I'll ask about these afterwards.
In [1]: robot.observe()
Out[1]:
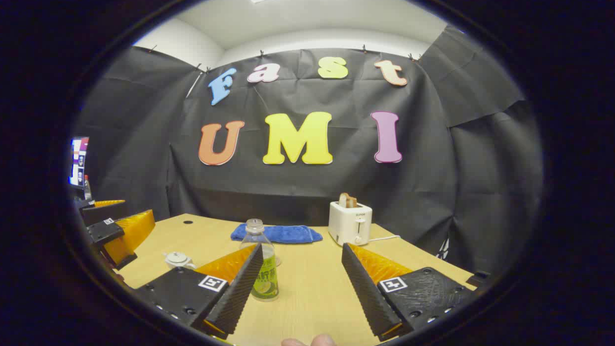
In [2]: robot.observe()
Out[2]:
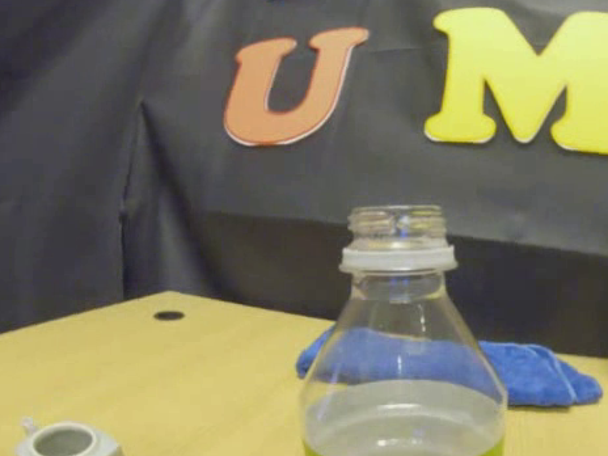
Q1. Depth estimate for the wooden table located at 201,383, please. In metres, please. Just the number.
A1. 0.445

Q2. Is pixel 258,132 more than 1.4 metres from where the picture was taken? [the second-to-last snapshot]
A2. No.

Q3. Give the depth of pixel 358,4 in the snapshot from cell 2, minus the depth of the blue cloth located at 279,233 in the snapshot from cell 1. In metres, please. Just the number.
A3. 0.193

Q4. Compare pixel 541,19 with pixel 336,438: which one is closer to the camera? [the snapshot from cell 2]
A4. pixel 336,438

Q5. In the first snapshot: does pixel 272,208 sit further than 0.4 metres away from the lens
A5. Yes.

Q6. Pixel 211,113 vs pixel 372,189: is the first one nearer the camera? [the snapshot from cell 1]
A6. No.

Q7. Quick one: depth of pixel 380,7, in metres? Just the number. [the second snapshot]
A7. 0.757

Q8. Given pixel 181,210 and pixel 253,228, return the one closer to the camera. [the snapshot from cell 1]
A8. pixel 253,228

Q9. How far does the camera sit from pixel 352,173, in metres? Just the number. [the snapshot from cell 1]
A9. 0.740

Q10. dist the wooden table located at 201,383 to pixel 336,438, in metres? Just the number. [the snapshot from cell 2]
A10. 0.403

